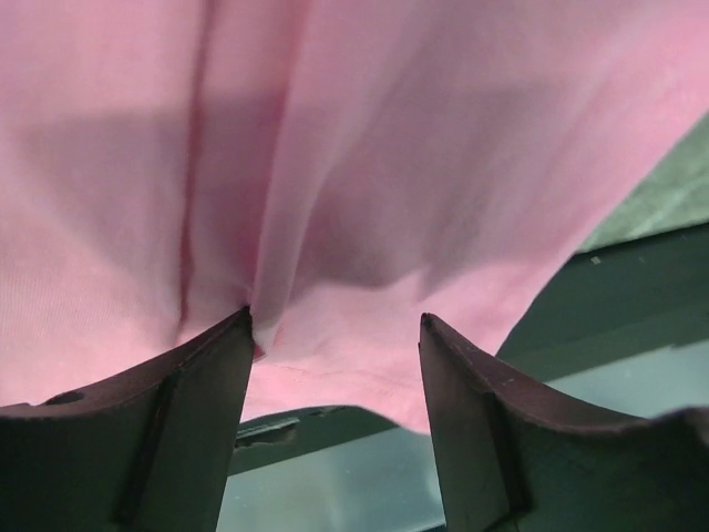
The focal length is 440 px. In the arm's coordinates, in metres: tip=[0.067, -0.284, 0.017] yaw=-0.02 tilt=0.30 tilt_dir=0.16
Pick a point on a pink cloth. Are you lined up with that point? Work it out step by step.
Pink cloth: pixel (343, 166)
Spot straight below the gripper: (332, 310)
Offset right in the picture ≈ 0.007 m
Offset up in the picture ≈ 0.054 m
Picture right, in the arm's axes = (cos(yaw), sin(yaw)) = (cos(-0.02), sin(-0.02)) = (1.000, -0.020)
Picture up, in the arm's axes = (-sin(yaw), cos(yaw)) = (0.020, 1.000)
Move = offset right * picture right + offset up * picture up = 0.007 * (1.000, -0.020) + 0.054 * (0.020, 1.000) = (0.008, 0.054) m
Goal = tip + move = (0.067, -0.284) + (0.008, 0.054) = (0.075, -0.230) m
Distance to move = sqrt(0.008^2 + 0.054^2) = 0.055 m
Lined up (within 0.02 m)? 0.055 >= 0.02, so no
